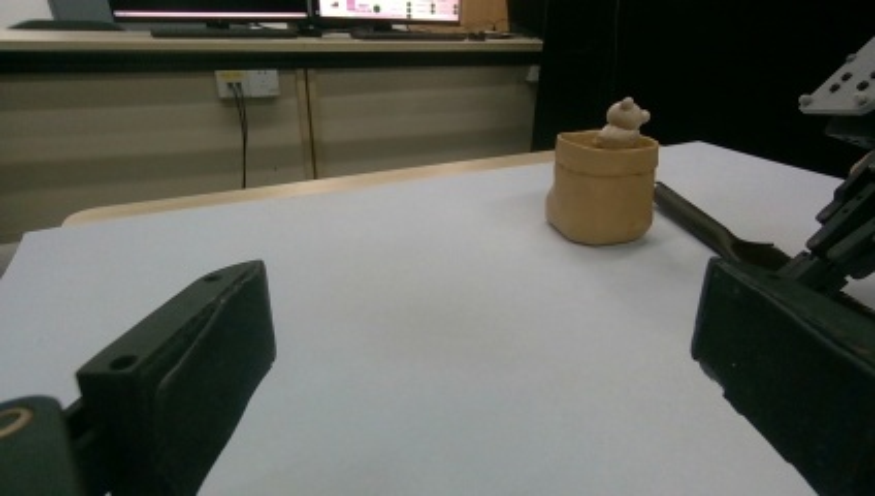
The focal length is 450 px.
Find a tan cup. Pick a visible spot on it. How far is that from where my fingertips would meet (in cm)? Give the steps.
Where the fingertips would meet: pixel (476, 278), depth ≈ 11.4 cm
Tan cup: pixel (599, 199), depth ≈ 33.3 cm
Forward = object depth − fingertip depth = 33.3 − 11.4 = 21.9 cm
Right of the fingertips ≈ 11.1 cm
Down from the fingertips ≈ -4.4 cm
Total distance = √(forward² + right² + down²) = √(21.9² + 11.1² + (-4.4)²) = 24.9 cm
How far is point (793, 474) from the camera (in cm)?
18.1
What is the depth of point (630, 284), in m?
0.306
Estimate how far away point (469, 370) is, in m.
0.227
